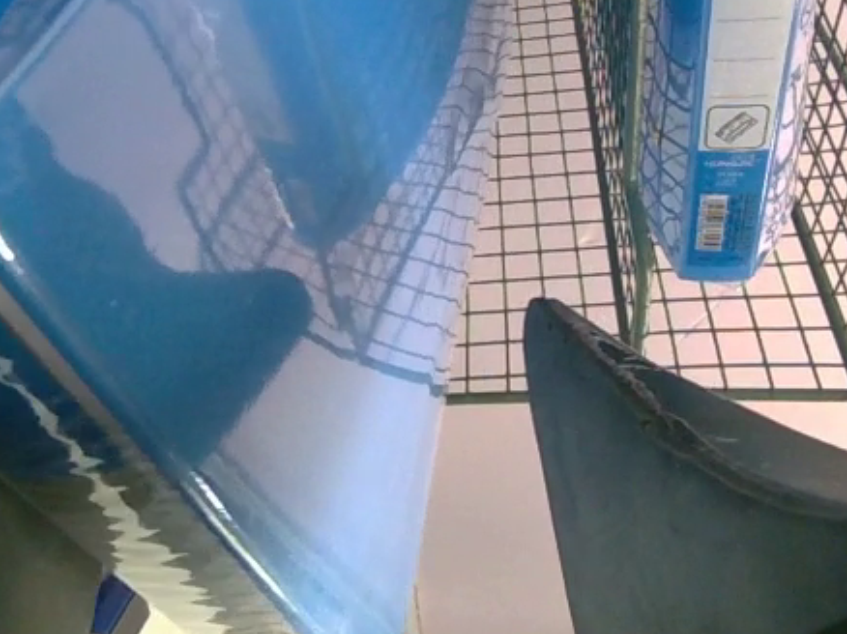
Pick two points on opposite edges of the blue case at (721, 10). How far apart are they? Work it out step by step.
Physical size ≈ 3.4 cm
Edge pixels: (649, 2), (812, 21)
Apparent size = √((812 - 649)² + (21 - 2)²) = 164 px
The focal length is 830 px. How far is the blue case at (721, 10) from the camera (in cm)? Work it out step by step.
Depth = focal length × physical size / apparent size = 830 × 3.4 / 164 = 17.2 cm
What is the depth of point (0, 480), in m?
0.079
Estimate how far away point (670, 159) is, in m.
0.212
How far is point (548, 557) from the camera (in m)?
0.694
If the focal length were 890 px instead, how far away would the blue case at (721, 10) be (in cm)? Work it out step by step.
Depth = focal length × physical size / apparent size = 890 × 3.4 / 164 = 18.5 cm
